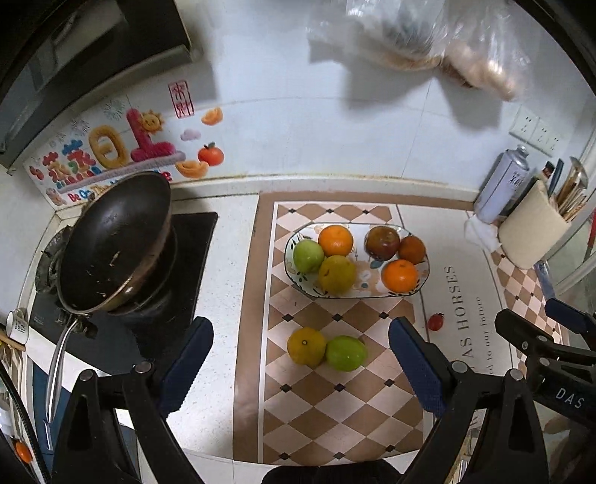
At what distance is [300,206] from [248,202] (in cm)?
12.5

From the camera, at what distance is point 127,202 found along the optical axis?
40.7cm

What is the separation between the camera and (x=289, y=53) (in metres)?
0.29

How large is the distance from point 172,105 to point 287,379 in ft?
1.79

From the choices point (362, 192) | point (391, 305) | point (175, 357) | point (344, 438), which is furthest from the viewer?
point (362, 192)

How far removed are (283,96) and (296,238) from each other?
27.2 cm

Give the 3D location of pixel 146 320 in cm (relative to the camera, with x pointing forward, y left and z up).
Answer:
(36.2, 29.7, -15.1)

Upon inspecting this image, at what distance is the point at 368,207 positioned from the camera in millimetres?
518

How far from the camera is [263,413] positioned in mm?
282

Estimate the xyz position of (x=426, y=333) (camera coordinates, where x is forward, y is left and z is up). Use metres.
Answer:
(0.347, -0.232, -0.162)

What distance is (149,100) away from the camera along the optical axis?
0.33m

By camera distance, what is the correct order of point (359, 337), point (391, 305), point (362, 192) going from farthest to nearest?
point (362, 192) > point (391, 305) > point (359, 337)

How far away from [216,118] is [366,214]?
38.4cm

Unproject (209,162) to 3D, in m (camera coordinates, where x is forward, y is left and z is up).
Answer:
(0.484, 0.204, 0.186)

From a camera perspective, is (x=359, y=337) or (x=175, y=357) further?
(x=359, y=337)

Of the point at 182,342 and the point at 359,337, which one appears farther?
the point at 359,337

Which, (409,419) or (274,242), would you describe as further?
(274,242)

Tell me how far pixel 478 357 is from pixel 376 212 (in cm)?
39.4

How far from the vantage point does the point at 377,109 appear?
37.5 cm

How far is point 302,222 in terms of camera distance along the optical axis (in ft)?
1.62

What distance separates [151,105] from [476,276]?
79.2cm

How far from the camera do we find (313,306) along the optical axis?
1.272ft

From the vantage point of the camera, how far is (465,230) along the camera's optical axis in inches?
18.51
